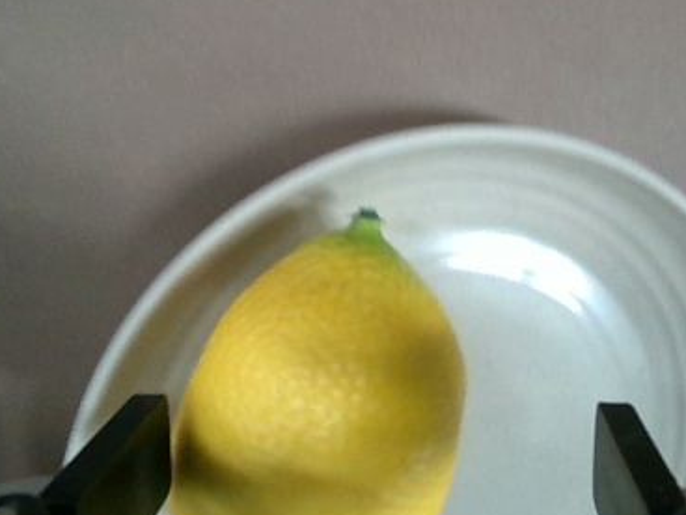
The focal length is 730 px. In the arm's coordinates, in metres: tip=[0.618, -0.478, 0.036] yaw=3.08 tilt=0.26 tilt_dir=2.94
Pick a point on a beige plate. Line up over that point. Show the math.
Beige plate: at (610, 288)
Where the gripper would land: (383, 436)
Gap right in the picture ≈ 0.070 m
Gap up in the picture ≈ 0.020 m
Picture right, in the arm's axes = (cos(yaw), sin(yaw)) = (cos(3.08), sin(3.08)) = (-0.998, 0.062)
Picture up, in the arm's axes = (-sin(yaw), cos(yaw)) = (-0.062, -0.998)
Move = gap right × picture right + gap up × picture up = 0.070 × (-0.998, 0.062) + 0.020 × (-0.062, -0.998) = (-0.071, -0.016) m
Target = tip + move = (0.618, -0.478) + (-0.071, -0.016) = (0.547, -0.494) m
Length of the move = √((-0.071)² + (-0.016)²) = 0.073 m
Already lined up (within 0.02 m)? 0.073 ≥ 0.02, so no
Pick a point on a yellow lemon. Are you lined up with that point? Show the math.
Yellow lemon: at (321, 415)
Where the gripper would land: (383, 436)
Gap right in the picture ≈ -0.016 m
Gap up in the picture ≈ 0.018 m
Picture right, in the arm's axes = (cos(yaw), sin(yaw)) = (cos(3.08), sin(3.08)) = (-0.998, 0.062)
Picture up, in the arm's axes = (-sin(yaw), cos(yaw)) = (-0.062, -0.998)
Move = gap right × picture right + gap up × picture up = -0.016 × (-0.998, 0.062) + 0.018 × (-0.062, -0.998) = (0.015, -0.019) m
Target = tip + move = (0.618, -0.478) + (0.015, -0.019) = (0.633, -0.497) m
Length of the move = √(0.015² + (-0.019)²) = 0.024 m
Lined up (within 0.02 m)? 0.024 ≥ 0.02, so no
